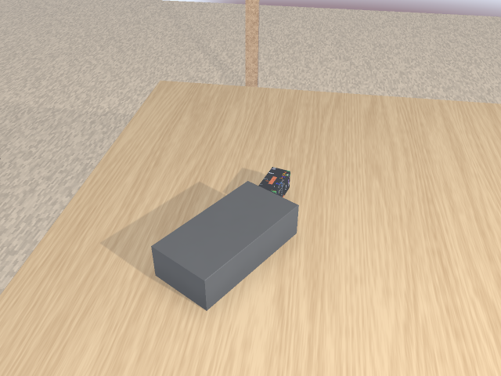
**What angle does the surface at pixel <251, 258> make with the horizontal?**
approx. 90°

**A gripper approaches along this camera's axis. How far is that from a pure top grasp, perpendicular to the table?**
approx. 55°

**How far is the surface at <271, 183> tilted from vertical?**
approx. 90°

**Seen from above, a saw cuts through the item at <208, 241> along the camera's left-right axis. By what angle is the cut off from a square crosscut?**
approx. 39°

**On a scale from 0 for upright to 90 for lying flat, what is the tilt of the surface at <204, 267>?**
approx. 90°

